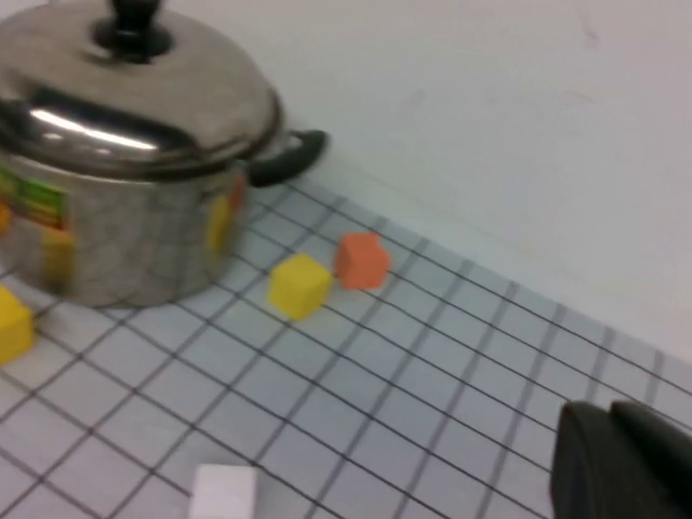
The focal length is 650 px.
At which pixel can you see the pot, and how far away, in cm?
x=120, y=231, 43.0 cm
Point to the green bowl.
There isn't a green bowl in this view.
